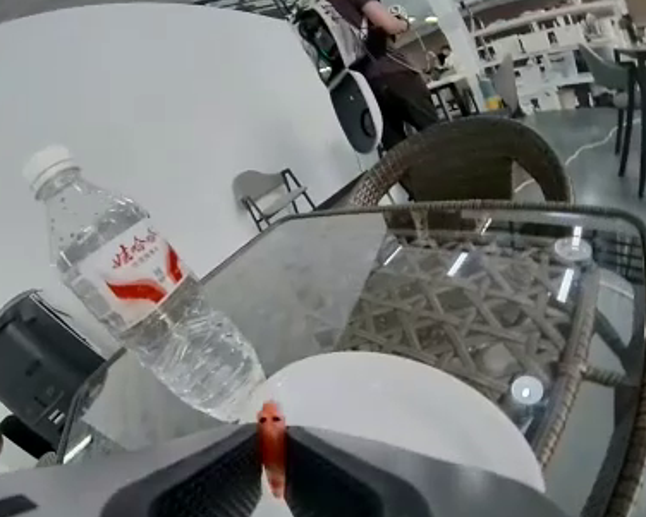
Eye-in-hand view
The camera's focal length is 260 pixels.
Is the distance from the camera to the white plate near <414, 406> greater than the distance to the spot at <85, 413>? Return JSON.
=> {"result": false}
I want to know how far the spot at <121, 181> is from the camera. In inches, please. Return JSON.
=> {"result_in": 56.8}
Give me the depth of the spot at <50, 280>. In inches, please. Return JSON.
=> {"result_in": 43.9}
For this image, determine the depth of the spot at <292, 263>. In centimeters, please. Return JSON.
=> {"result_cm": 39.0}
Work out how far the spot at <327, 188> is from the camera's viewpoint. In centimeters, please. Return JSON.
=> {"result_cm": 266.8}
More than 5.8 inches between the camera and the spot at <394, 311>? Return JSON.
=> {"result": true}
